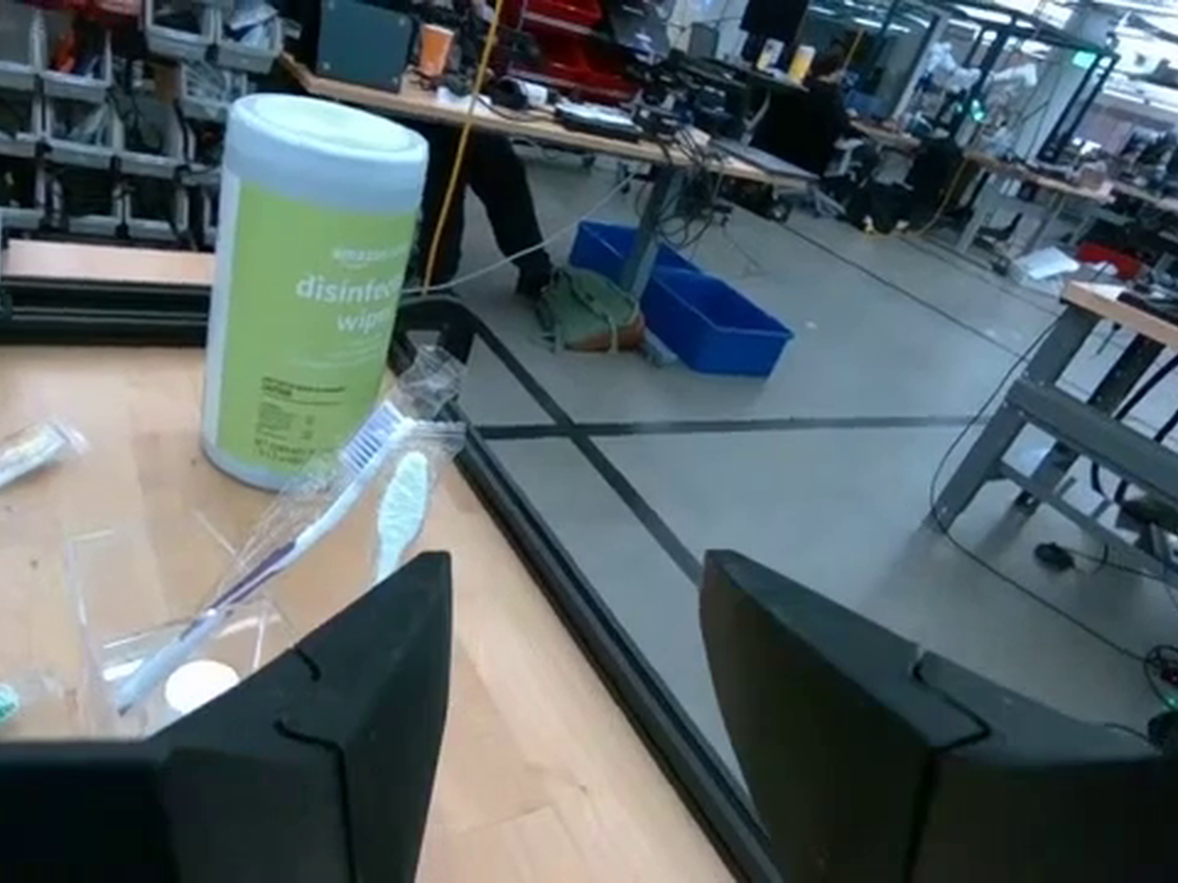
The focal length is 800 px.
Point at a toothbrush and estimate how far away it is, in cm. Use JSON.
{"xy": [374, 437], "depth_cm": 29.9}
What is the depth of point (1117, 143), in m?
4.84
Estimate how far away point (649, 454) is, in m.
2.42
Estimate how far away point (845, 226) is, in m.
5.72
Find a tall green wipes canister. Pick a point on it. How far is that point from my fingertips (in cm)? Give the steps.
Where the fingertips would meet: at (576, 581), depth ≈ 10.9 cm
Tall green wipes canister: at (325, 163), depth ≈ 38.8 cm
Forward = object depth − fingertip depth = 38.8 − 10.9 = 27.9 cm
Right of the fingertips ≈ -9.6 cm
Down from the fingertips ≈ -15.7 cm
Straight-line distance = √(forward² + right² + down²) = √(27.9² + (-9.6)² + (-15.7)²) = 33.4 cm
